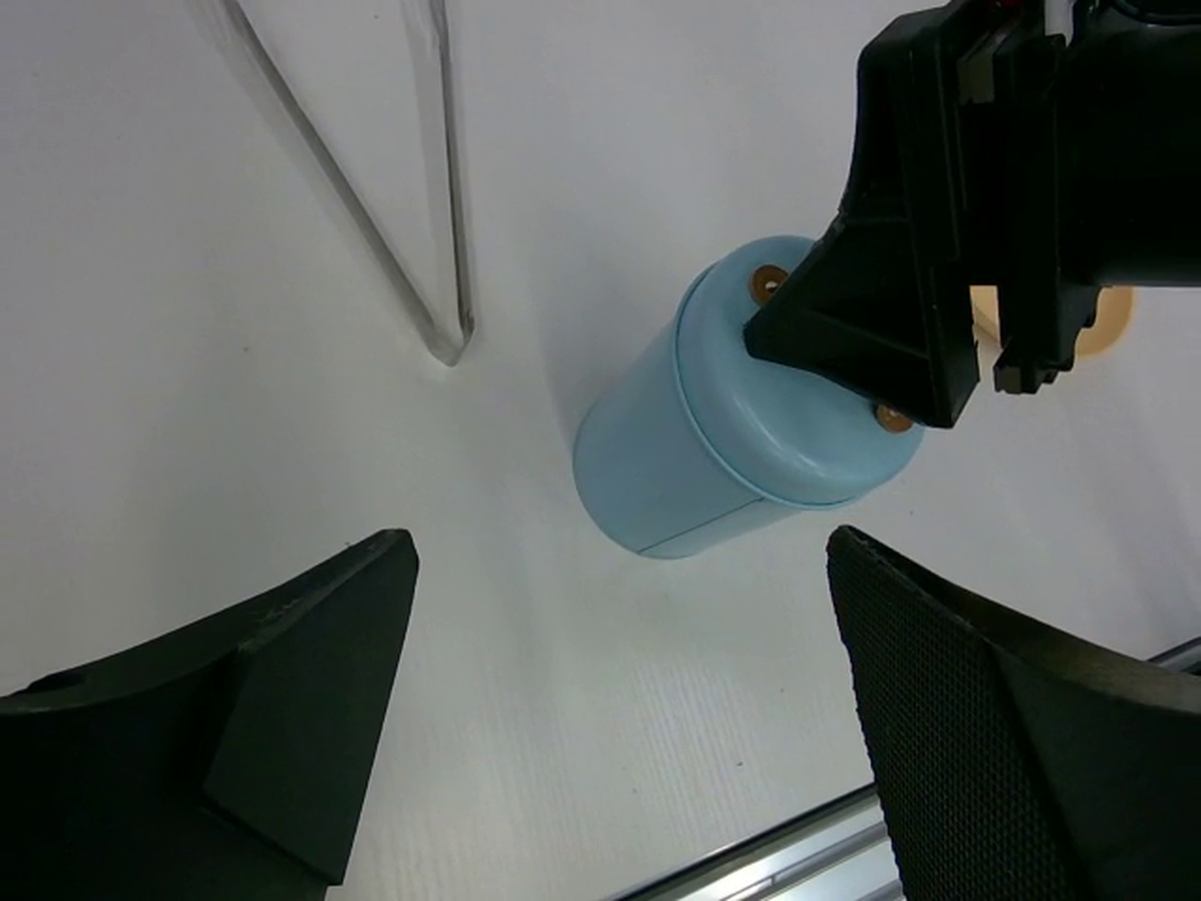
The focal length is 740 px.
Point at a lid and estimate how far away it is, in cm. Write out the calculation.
Location: (798, 436)
Edges: (714, 268), (852, 498)
Size in pixels = √((852 - 714)² + (498 - 268)²) = 268 px
True size ≈ 10.0 cm
Distance = focal length · true size / size in pixels = 740 · 10.0 / 268 = 27.6 cm
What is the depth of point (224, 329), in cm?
36.5
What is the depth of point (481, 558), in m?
0.374
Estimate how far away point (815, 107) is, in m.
0.551
